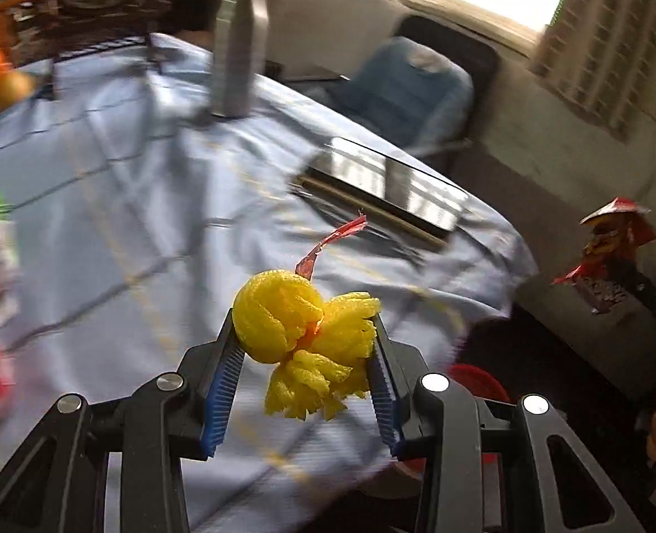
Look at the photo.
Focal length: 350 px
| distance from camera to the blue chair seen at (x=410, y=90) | 91.2 cm |
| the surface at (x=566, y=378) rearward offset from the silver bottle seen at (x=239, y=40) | 75.7 cm |
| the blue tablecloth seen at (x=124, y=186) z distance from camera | 28.6 cm |
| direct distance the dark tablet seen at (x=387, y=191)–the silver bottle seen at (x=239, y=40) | 25.9 cm |
